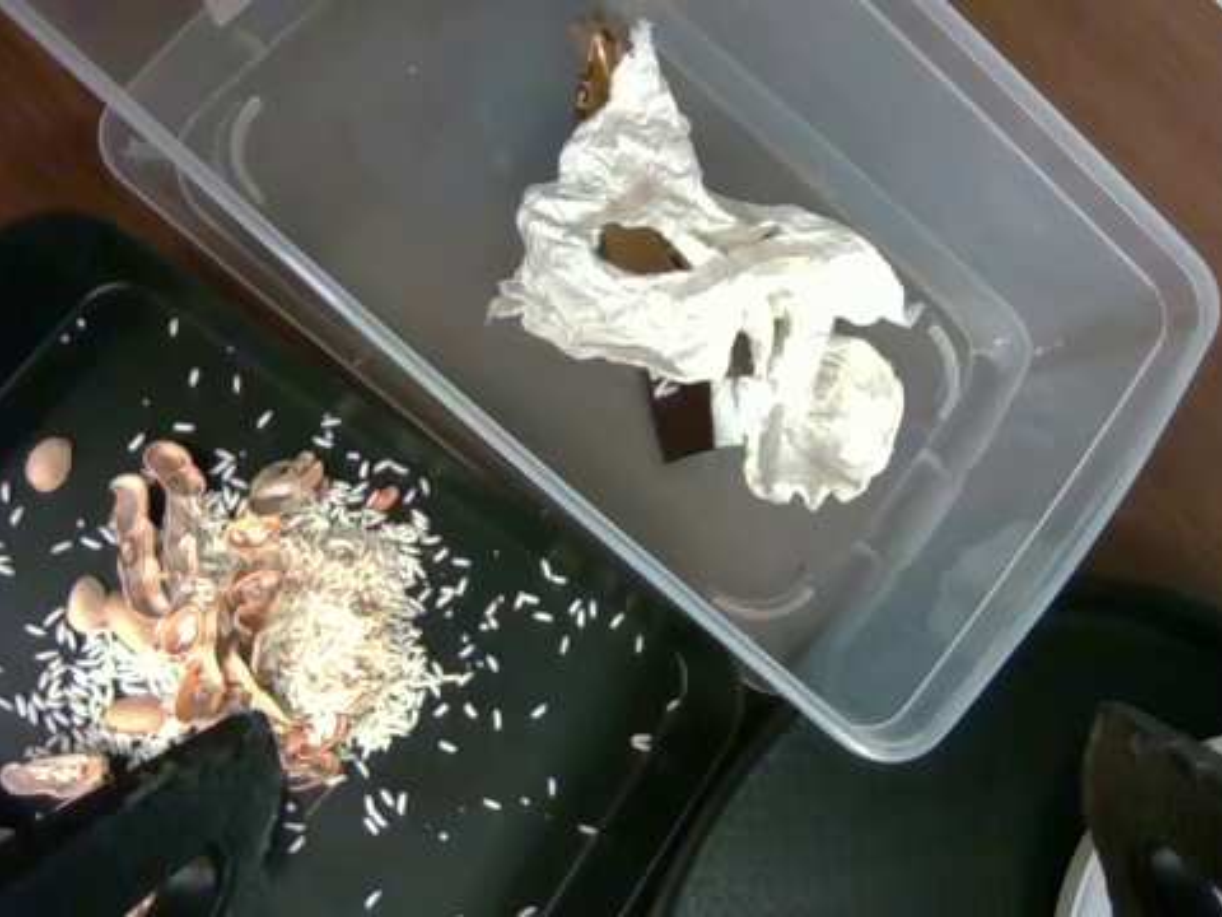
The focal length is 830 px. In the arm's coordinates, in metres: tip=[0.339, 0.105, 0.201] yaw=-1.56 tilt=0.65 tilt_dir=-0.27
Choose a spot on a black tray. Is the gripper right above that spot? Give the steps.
Black tray: pixel (34, 357)
Spot straight below the gripper: (564, 644)
Offset right in the picture ≈ -0.179 m
Offset up in the picture ≈ 0.092 m
Picture right, in the arm's axes = (cos(yaw), sin(yaw)) = (cos(-1.56), sin(-1.56)) = (0.011, -1.000)
Picture up, in the arm's axes = (-sin(yaw), cos(yaw)) = (1.000, 0.011)
Move = offset right × picture right + offset up × picture up = -0.179 × (0.011, -1.000) + 0.092 × (1.000, 0.011) = (0.090, 0.180) m
Goal = tip + move = (0.339, 0.105) + (0.090, 0.180) = (0.429, 0.285) m
Length of the move = √(0.090² + 0.180²) = 0.201 m
Lined up (within 0.02 m)? 0.201 ≥ 0.02, so no
